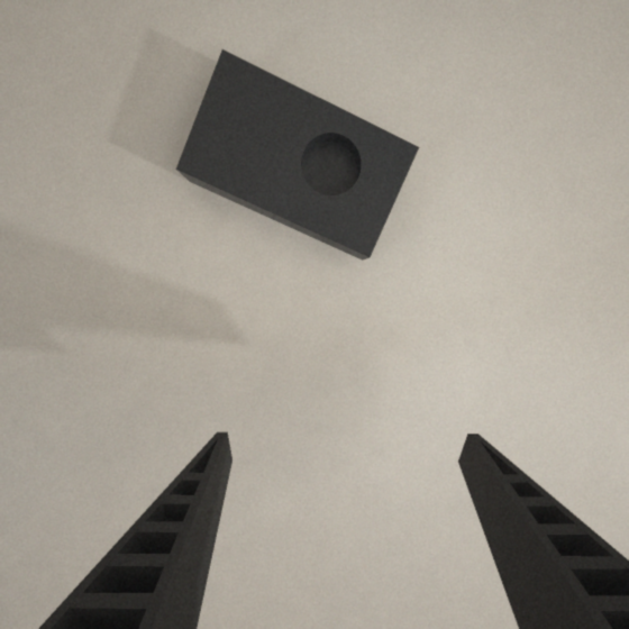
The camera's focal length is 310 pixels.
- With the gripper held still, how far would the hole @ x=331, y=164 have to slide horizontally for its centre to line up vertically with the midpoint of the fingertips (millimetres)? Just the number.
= 88
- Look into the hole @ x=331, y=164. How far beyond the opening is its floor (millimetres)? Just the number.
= 7
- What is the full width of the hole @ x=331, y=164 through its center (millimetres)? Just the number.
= 20
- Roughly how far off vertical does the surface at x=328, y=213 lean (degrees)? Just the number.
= 90
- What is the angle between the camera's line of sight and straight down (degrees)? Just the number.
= 7
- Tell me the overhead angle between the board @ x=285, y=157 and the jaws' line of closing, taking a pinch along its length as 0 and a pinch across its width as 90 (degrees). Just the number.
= 23
